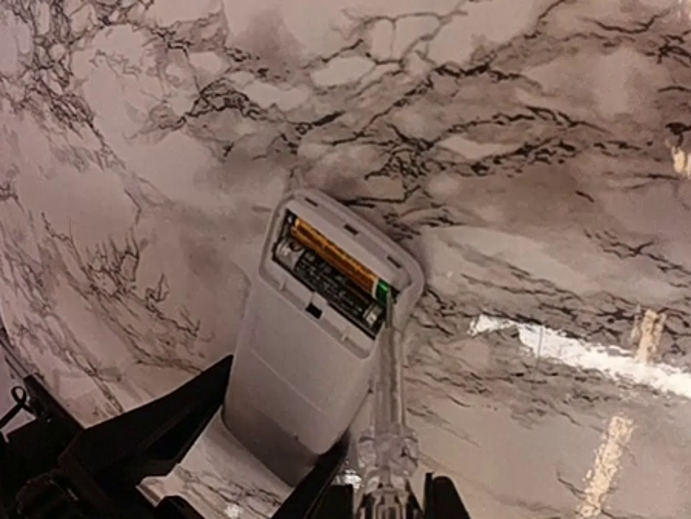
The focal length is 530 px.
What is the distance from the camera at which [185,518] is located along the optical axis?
0.707 ft

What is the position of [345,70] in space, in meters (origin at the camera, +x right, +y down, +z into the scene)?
(0.000, -0.058, 0.156)

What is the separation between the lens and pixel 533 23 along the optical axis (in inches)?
4.61

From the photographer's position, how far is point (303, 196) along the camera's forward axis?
0.558 feet

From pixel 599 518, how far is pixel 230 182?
7.22 inches

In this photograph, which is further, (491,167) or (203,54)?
(203,54)

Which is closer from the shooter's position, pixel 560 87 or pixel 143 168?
pixel 560 87

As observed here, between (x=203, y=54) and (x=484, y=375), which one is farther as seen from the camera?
(x=203, y=54)

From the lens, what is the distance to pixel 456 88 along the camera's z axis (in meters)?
0.136

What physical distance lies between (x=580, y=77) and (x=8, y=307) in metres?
0.614

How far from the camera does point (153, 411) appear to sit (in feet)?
0.657

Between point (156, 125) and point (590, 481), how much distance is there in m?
0.224

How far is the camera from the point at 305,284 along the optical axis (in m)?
0.172

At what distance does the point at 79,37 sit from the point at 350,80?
0.191 m

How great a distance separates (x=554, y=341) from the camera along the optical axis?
0.464ft

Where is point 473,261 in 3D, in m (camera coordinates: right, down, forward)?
(0.037, 0.001, 0.150)

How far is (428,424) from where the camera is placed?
181mm
